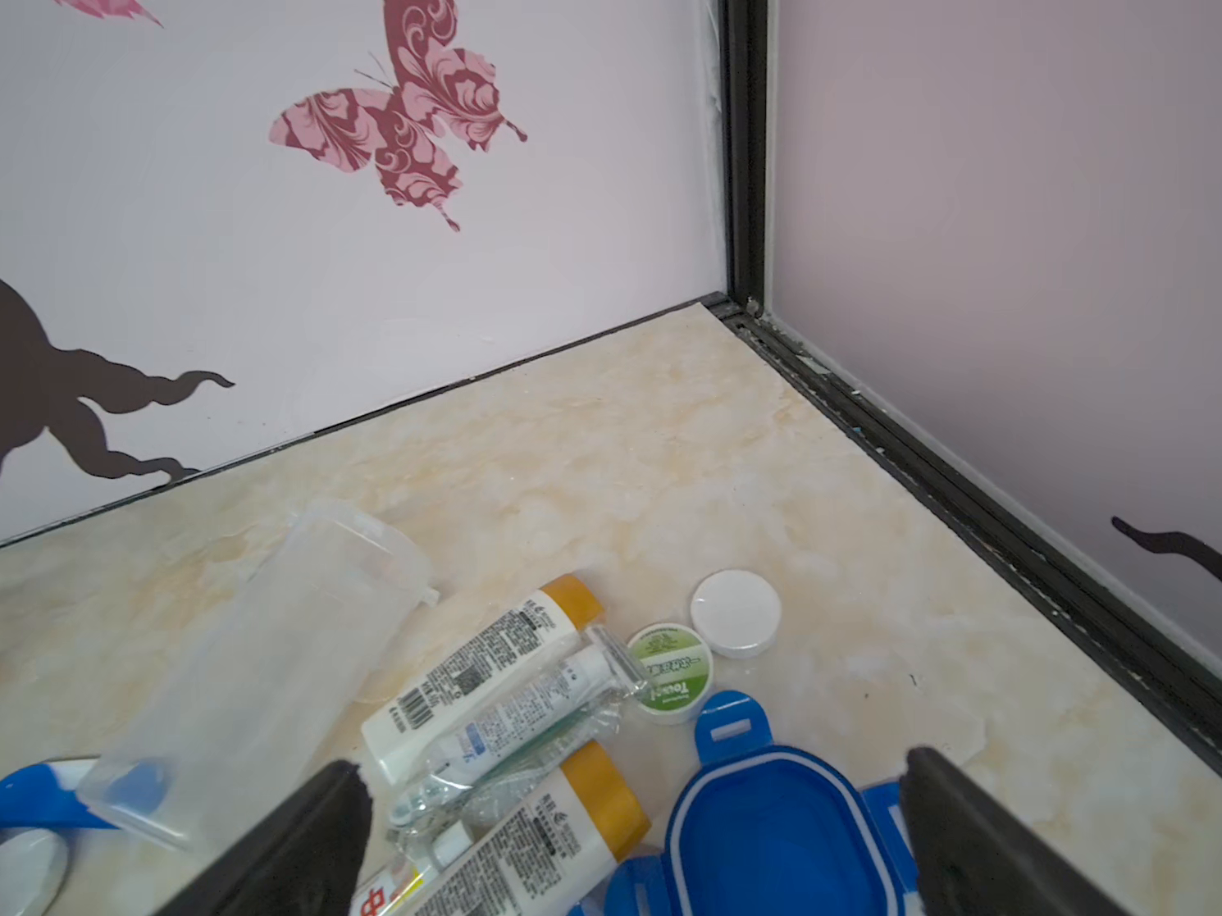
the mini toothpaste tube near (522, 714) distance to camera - 24 cm.
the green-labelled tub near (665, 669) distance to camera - 27 cm.
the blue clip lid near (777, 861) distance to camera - 21 cm.
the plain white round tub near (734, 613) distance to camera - 29 cm.
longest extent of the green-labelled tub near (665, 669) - 5 cm.
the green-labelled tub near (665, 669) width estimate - 3 cm.
